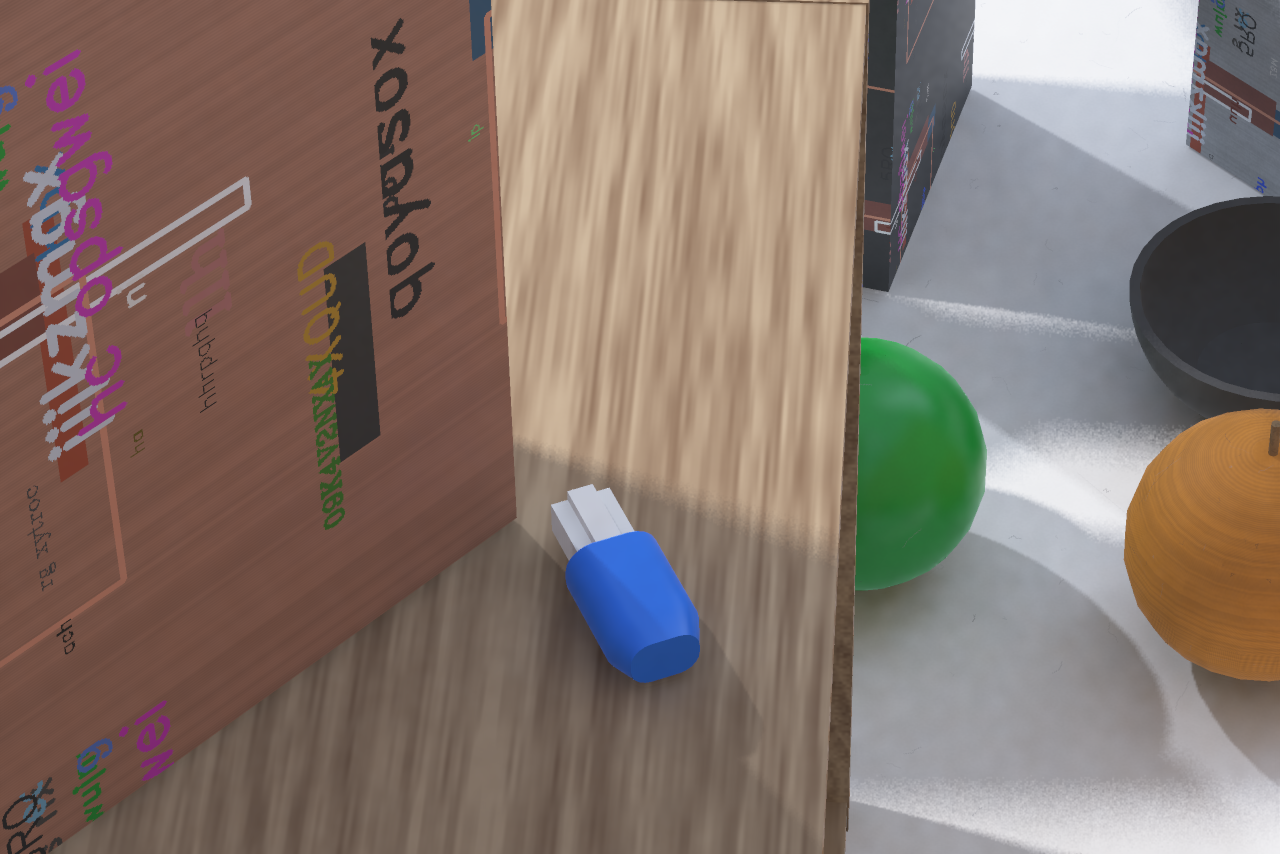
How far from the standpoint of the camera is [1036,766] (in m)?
1.130

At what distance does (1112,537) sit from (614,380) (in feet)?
1.206

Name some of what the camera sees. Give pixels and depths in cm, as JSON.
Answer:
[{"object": "plug", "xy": [625, 588], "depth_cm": 79.0}]

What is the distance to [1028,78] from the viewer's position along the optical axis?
1.332 meters

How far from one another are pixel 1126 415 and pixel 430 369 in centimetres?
48.0

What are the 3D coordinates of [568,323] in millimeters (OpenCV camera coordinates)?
(-14, -20, 861)

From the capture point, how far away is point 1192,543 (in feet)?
3.648

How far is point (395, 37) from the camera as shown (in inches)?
28.45

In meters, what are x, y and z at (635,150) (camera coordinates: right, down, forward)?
(-0.001, -0.056, 0.899)

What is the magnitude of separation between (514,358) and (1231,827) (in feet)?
1.093

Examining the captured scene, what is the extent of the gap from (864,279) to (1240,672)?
19.2 centimetres

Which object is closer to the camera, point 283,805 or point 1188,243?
point 283,805

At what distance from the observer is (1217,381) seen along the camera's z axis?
1.184 meters

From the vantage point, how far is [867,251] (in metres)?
1.253

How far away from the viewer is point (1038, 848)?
111.0 centimetres

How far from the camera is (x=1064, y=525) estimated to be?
1.193 metres

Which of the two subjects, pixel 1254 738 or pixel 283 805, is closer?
pixel 283 805

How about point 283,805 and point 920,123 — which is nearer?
point 283,805
